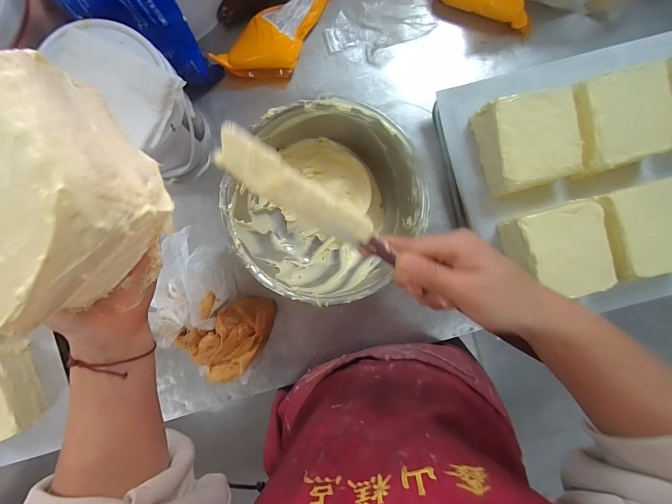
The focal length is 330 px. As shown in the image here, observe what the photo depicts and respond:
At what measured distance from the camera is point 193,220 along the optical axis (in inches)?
21.18

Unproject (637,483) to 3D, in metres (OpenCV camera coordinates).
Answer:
(0.218, 0.168, 0.241)

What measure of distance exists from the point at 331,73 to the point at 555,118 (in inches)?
13.36

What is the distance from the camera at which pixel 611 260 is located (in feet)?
1.484

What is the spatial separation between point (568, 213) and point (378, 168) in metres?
0.283

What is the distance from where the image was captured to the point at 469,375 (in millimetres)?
470

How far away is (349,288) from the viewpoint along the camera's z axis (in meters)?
0.459

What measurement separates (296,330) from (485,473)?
34.8cm

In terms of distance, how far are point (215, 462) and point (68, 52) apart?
144.9 cm

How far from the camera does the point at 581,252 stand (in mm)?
470

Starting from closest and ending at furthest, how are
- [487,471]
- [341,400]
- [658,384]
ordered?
[658,384]
[487,471]
[341,400]

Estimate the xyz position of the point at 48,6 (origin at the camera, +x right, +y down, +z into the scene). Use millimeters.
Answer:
(-364, -311, 421)

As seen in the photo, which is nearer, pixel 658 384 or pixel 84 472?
pixel 658 384

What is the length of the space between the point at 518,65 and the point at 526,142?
0.613ft

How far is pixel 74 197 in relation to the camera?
6.69 inches

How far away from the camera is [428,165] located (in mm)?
553

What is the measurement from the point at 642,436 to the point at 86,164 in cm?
39.3

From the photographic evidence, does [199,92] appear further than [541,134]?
Yes

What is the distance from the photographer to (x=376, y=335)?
1.774 ft

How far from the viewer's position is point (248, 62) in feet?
1.697

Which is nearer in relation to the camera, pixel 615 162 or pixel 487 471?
pixel 487 471

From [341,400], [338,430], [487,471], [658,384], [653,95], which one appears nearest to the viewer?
[658,384]

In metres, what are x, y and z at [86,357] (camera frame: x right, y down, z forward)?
(-0.193, 0.082, 0.257)
